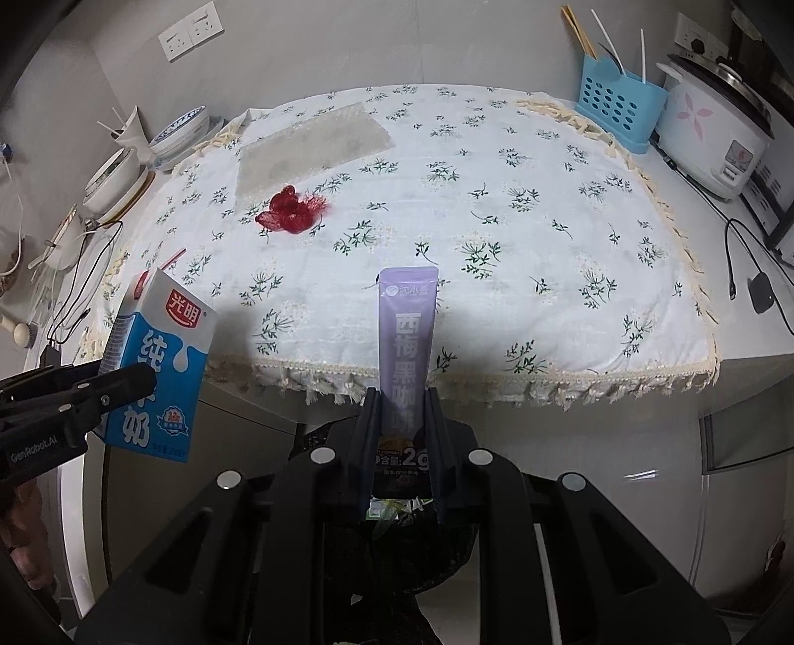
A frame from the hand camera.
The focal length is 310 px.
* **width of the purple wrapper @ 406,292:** 0.022 metres
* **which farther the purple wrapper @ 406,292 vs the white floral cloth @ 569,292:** the white floral cloth
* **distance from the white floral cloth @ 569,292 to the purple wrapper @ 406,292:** 0.174 metres
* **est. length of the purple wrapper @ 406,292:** 0.076 metres
